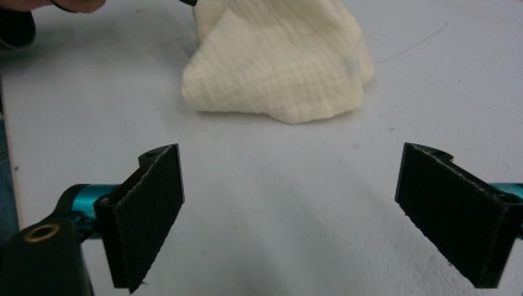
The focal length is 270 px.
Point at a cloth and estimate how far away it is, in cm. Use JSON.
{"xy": [280, 64], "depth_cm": 18.9}
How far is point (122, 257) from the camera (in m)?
0.064
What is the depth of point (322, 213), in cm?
14.9
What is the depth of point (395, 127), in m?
0.188
